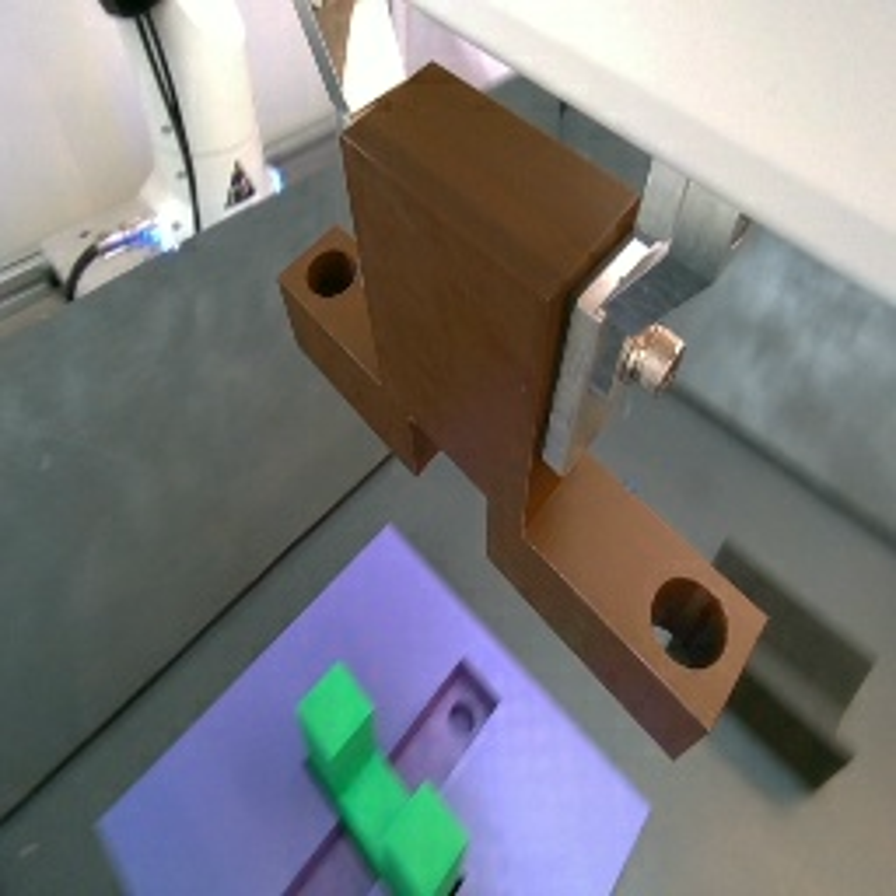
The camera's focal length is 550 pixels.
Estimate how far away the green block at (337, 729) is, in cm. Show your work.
Real span ≈ 4.6 cm
Edges: (304, 696), (366, 758)
Span in the image = √((366 - 304)² + (758 - 696)²) = 88 px
Depth = focal length × real span / span in the image = 550 × 4.6 / 88 = 28.8 cm
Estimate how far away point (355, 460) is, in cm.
51.3
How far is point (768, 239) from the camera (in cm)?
57.5
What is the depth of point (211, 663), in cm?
42.3
